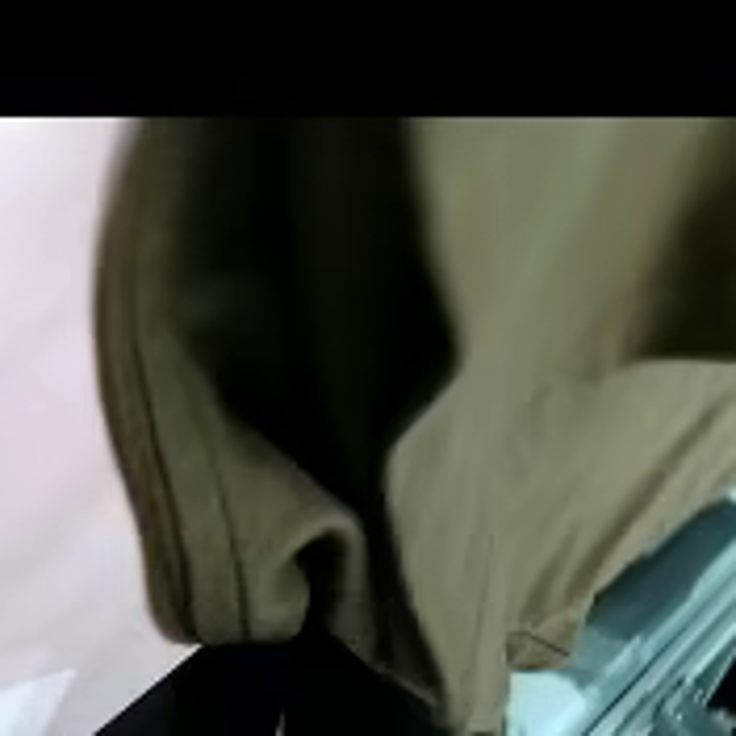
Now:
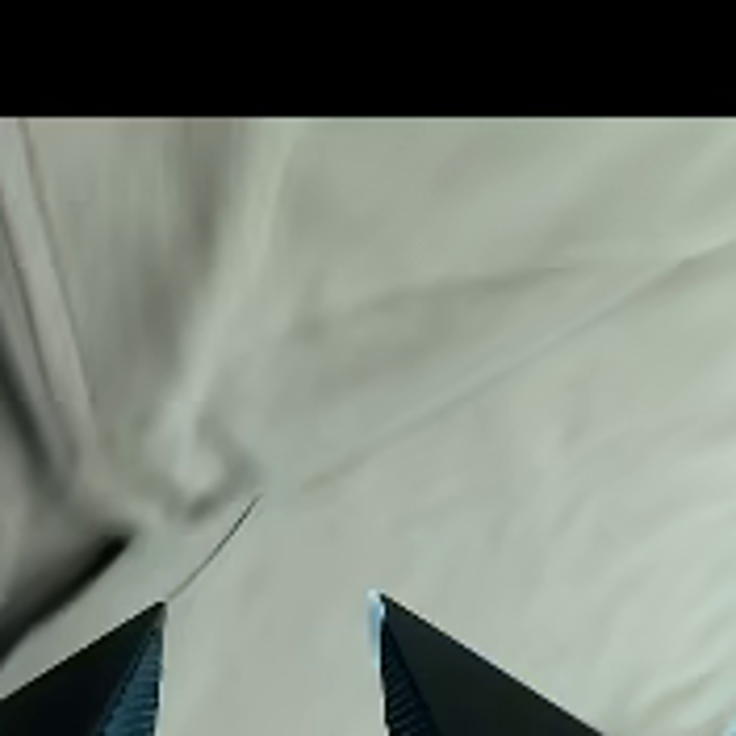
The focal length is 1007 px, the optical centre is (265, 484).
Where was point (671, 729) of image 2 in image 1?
[573, 661]
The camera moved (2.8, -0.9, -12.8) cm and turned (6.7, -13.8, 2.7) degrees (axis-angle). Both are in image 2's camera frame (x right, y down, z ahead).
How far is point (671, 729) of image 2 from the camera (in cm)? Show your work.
In image 1: (573, 661)
Lens distortion: small
With the camera's turn undone = (573, 661) rotated by (-6.7, 13.8, -2.7) degrees = (893, 791)
Shift in x = 893 - 671 = 222 px
Pixels from centre = 893 - 265 = 628 px
Depth = (focal length * move right - pixels from centre * move ahead) / shift = (1007 * 2.8 - 628 * (-12.8)) / 222 = (2819.6 - (-8038.4)) / 222 = 10858 / 222 = 48.9 cm
